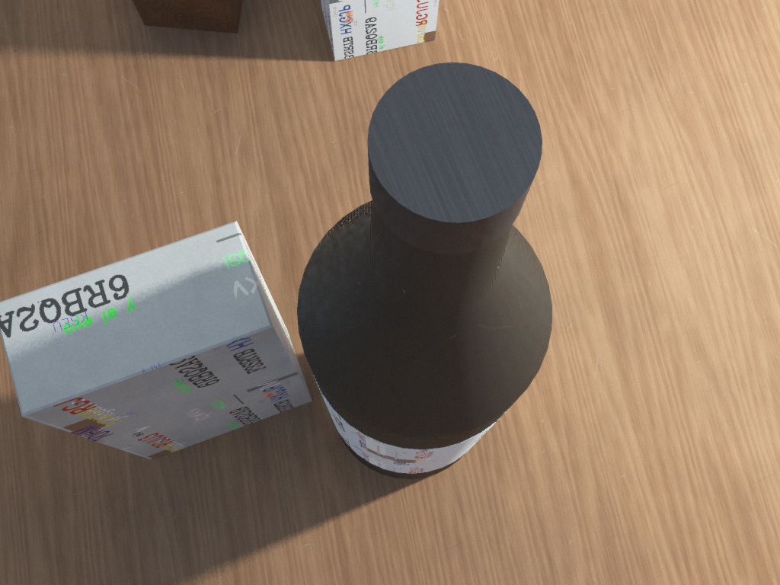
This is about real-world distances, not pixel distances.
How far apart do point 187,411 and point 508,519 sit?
0.167 meters

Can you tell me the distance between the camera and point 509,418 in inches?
17.28

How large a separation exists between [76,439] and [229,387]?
5.27 inches

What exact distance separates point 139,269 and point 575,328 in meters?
0.242

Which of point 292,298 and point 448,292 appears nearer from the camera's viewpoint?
point 448,292

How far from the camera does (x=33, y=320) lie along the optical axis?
0.285m

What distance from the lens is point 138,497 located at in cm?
42.8

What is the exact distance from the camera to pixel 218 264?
0.290m

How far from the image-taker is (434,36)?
0.492m

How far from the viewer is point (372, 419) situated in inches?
9.84

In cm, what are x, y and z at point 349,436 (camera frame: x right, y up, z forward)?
(-1.6, -5.5, 33.5)

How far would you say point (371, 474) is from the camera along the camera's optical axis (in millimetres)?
431

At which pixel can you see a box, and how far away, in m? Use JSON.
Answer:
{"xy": [155, 347], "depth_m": 0.282}

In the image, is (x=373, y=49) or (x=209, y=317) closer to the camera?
(x=209, y=317)

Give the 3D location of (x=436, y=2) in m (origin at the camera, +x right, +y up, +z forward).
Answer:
(0.024, 0.151, 0.460)

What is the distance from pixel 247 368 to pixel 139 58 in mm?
246

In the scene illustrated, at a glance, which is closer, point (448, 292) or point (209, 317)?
point (448, 292)

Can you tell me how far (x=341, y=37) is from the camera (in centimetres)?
47.0
